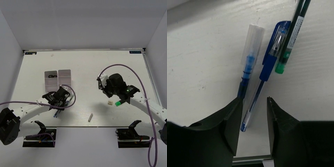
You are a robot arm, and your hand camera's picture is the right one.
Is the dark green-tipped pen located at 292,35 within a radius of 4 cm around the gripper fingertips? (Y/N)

N.

